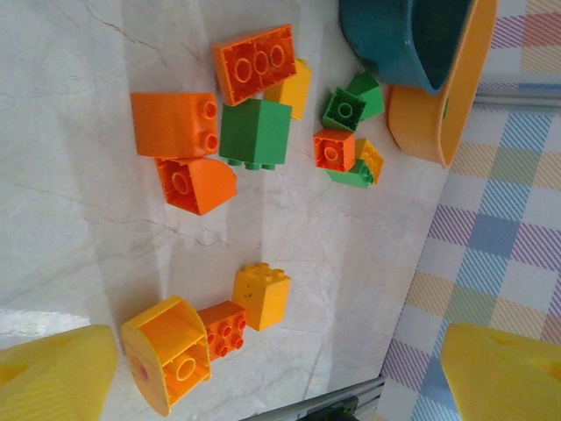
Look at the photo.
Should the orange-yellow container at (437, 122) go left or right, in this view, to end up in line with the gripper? Left.
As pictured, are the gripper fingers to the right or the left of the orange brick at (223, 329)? Right.
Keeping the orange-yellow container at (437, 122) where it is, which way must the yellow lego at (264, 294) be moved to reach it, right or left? Right.
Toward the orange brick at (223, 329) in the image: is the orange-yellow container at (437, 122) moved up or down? Down.
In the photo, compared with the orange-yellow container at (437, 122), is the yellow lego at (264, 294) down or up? Down.
